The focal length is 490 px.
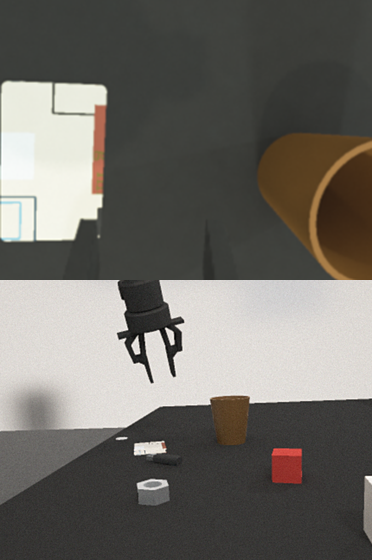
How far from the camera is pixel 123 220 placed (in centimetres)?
27.8

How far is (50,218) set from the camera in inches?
10.48

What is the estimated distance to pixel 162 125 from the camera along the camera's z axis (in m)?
0.28

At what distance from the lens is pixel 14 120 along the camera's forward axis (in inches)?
9.91
